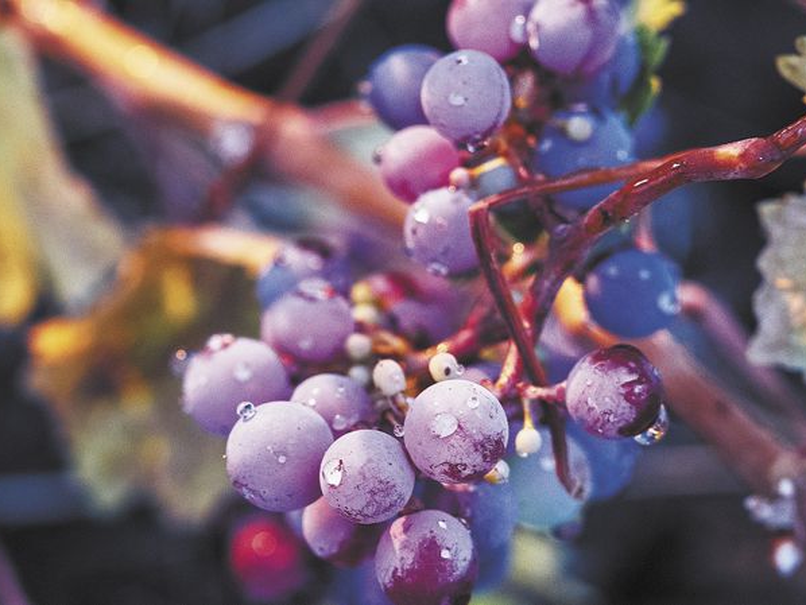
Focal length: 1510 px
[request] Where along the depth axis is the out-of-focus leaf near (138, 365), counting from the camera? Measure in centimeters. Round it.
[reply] 28 cm
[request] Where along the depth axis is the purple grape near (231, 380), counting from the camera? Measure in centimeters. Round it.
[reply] 18 cm
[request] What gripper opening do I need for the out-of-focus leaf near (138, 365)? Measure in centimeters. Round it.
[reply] 5 cm
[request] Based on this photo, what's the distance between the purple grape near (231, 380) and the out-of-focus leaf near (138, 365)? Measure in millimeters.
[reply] 107 mm
